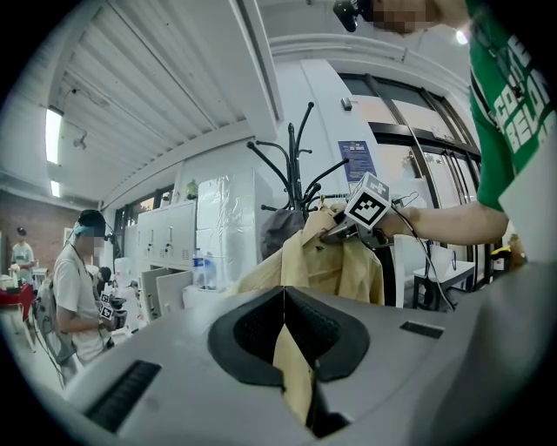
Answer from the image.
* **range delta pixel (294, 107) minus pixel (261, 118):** 28 cm
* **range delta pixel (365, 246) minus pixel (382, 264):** -33 cm
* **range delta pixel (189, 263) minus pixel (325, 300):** 65 cm
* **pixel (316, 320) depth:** 7 cm
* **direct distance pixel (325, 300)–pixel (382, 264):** 79 cm
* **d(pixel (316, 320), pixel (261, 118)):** 141 cm
